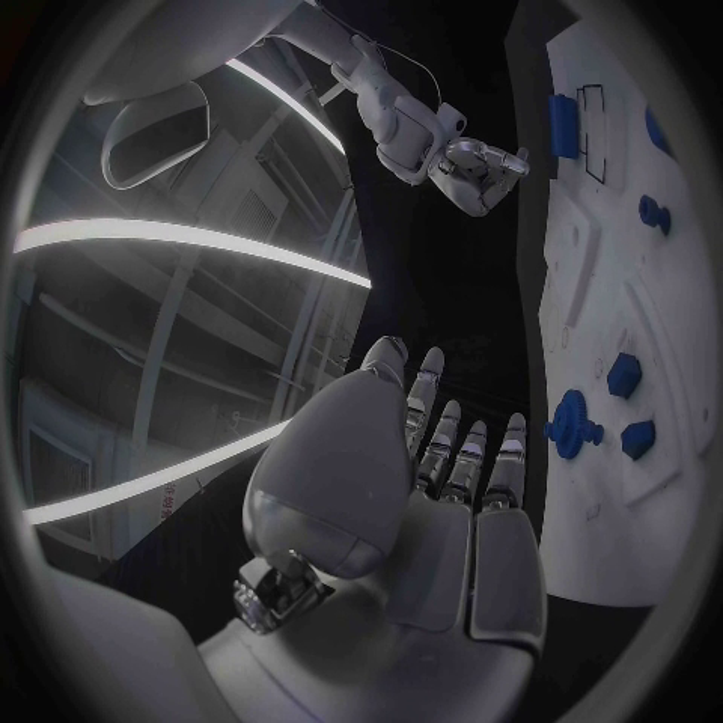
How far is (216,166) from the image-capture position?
146.1 centimetres
